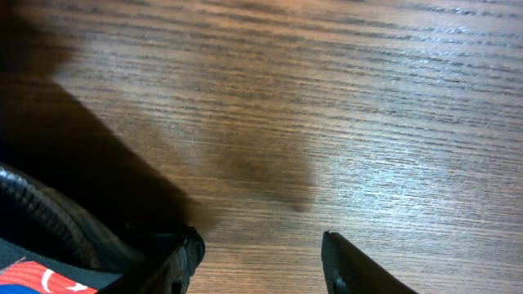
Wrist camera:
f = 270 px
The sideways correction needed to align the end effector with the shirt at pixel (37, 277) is 8.6 centimetres to the left.
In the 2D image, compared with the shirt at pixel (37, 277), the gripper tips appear higher.
